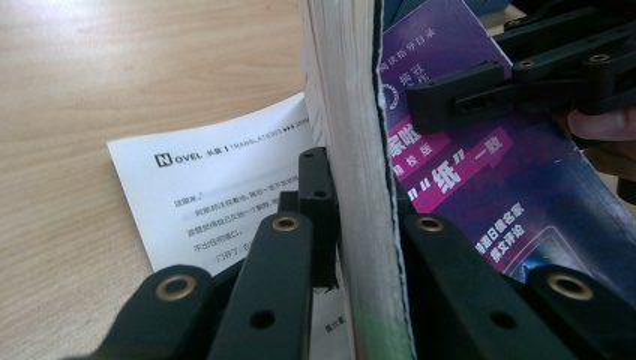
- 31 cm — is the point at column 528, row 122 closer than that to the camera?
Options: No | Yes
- Yes
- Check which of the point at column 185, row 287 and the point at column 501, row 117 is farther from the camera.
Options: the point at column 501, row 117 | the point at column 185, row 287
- the point at column 501, row 117
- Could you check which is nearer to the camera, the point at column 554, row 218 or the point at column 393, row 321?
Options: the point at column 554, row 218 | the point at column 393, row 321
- the point at column 393, row 321
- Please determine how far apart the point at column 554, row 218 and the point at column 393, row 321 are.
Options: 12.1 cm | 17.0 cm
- 12.1 cm
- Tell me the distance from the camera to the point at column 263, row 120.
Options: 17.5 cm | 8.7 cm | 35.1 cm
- 17.5 cm
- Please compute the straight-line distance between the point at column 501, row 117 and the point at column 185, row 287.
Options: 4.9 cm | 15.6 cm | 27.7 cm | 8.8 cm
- 15.6 cm
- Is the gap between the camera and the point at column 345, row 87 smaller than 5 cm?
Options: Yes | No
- No
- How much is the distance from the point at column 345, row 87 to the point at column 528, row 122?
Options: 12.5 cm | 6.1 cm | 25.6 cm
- 12.5 cm
